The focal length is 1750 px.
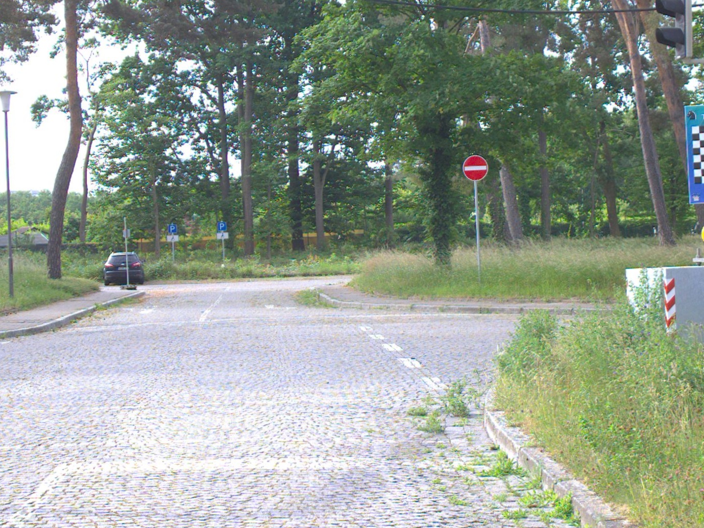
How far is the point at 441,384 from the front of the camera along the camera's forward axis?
18222mm

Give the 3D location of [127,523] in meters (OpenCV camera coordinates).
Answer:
(-1.23, 1.41, 9.55)

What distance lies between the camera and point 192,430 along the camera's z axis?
14180 mm

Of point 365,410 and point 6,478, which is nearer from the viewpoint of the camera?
point 6,478

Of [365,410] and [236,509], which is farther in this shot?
[365,410]

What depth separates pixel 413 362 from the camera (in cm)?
2139

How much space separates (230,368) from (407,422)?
626cm

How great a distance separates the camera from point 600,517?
9345 millimetres

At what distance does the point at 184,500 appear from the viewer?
10370 mm

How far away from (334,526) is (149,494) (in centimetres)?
168

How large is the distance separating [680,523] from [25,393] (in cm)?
1094

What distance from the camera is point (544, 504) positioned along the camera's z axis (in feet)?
33.6

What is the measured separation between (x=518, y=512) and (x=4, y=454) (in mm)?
4520

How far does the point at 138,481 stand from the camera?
36.5ft

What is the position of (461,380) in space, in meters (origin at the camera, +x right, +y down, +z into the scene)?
(1.16, 1.23, 18.71)

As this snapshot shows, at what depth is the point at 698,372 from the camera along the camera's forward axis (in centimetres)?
1146

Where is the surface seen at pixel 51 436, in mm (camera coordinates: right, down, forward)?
(-2408, 1377, 13954)

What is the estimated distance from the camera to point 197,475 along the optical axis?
37.6 feet

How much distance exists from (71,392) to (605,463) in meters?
9.12

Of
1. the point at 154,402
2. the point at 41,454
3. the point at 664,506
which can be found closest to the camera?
the point at 664,506

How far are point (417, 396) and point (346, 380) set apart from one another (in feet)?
7.03

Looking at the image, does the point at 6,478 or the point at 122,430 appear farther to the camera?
the point at 122,430

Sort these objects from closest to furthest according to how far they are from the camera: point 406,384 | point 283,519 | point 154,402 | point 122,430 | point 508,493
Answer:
point 283,519 → point 508,493 → point 122,430 → point 154,402 → point 406,384
